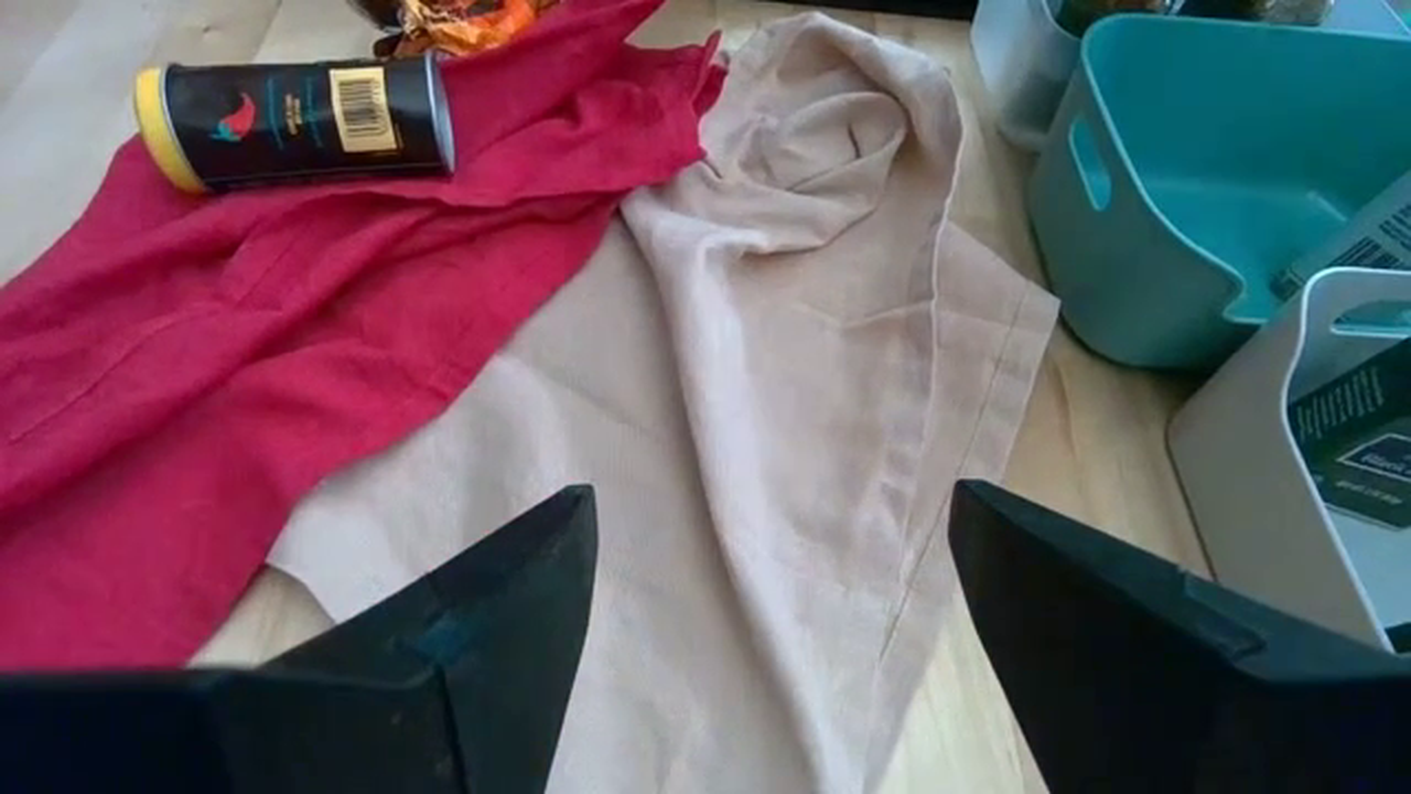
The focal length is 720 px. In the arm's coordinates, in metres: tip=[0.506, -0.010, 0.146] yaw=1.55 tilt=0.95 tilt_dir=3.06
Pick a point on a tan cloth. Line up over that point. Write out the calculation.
Tan cloth: at (794, 444)
Spot straight below the gripper: (705, 703)
Error right in the picture ≈ 0.033 m
Error up in the picture ≈ 0.090 m
Picture right, in the arm's axes = (cos(yaw), sin(yaw)) = (cos(1.55), sin(1.55)) = (0.021, 1.000)
Picture up, in the arm's axes = (-sin(yaw), cos(yaw)) = (-1.000, 0.021)
Move = error right × picture right + error up × picture up = 0.033 × (0.021, 1.000) + 0.090 × (-1.000, 0.021) = (-0.089, 0.035) m
Target = tip + move = (0.506, -0.010) + (-0.089, 0.035) = (0.417, 0.025) m
Length of the move = √((-0.089)² + 0.035²) = 0.096 m
Lined up already (within 0.02 m)? 0.096 ≥ 0.02, so no
